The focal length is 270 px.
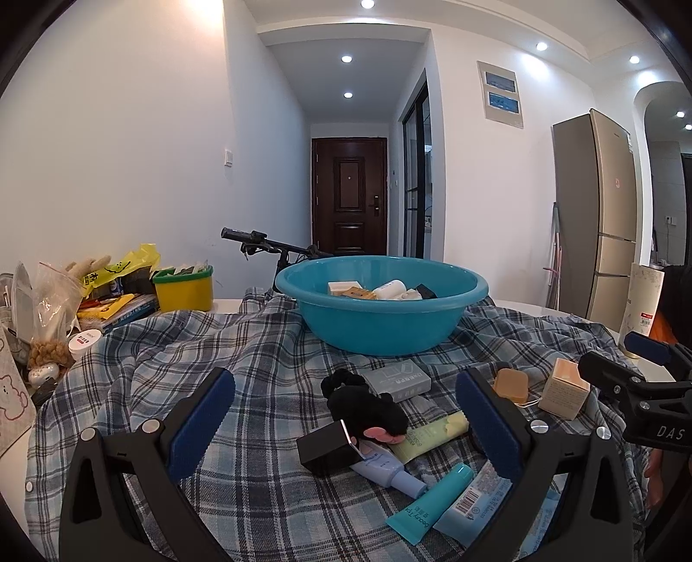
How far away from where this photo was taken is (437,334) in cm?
34.7

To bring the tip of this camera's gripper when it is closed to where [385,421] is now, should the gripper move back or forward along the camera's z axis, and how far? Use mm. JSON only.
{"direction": "forward", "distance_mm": 58}

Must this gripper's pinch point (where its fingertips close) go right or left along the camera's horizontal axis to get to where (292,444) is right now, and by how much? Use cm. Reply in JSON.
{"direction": "left", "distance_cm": 4.5}

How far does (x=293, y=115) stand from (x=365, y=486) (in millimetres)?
3301

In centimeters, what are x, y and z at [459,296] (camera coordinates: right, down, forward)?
(13.8, 0.6, 30.3)

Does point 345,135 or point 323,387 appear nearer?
point 323,387

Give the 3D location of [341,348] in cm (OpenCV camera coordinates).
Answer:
(-0.6, 7.9, 36.7)

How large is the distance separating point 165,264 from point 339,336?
0.826 meters

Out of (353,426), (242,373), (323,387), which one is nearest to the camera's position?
(353,426)

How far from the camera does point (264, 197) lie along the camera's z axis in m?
1.886

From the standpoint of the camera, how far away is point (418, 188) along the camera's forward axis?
243.7 cm

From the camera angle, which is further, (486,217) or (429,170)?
(429,170)

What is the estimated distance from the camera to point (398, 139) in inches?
121.02

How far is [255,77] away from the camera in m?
1.347

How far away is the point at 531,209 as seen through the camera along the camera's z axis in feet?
4.816

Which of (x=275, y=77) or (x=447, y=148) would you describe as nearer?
(x=447, y=148)

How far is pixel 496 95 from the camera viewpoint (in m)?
1.238

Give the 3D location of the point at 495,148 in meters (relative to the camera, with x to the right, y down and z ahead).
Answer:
(0.989, -0.944, 1.369)

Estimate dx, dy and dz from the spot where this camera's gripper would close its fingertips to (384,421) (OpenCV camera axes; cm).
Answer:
(3.1, 6.6, 5.8)

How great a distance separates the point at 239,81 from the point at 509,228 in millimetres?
1988

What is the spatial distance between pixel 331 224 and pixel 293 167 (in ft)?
4.979

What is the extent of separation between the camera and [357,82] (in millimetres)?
2290

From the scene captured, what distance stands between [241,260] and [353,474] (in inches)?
61.42

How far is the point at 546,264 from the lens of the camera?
1.572m

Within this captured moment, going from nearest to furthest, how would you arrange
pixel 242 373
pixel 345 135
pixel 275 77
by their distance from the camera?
1. pixel 242 373
2. pixel 275 77
3. pixel 345 135

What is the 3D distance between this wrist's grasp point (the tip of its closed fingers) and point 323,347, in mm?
257

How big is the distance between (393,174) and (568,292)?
287.8 centimetres
